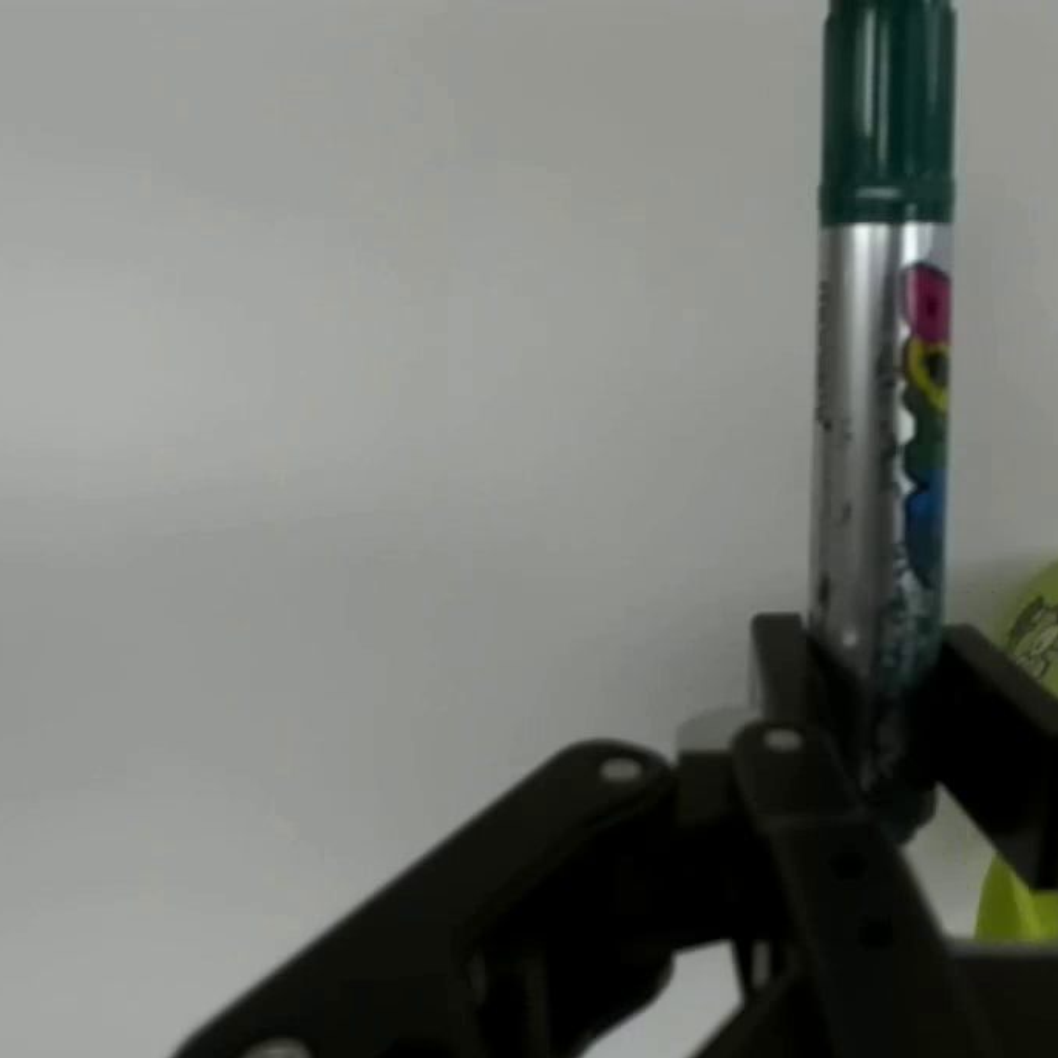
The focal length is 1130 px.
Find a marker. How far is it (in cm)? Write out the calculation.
Position in the image: (873, 291)
Opposite edges: (817, 394), (947, 397)
Size in pixels = √((947 - 817)² + (397 - 394)²) = 130 px
Real size ≈ 1.7 cm
Distance from the camera = focal length · real size / size in pixels = 1130 · 1.7 / 130 = 14.8 cm
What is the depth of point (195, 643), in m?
0.39
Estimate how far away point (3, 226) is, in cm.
34.0
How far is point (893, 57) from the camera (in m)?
0.14
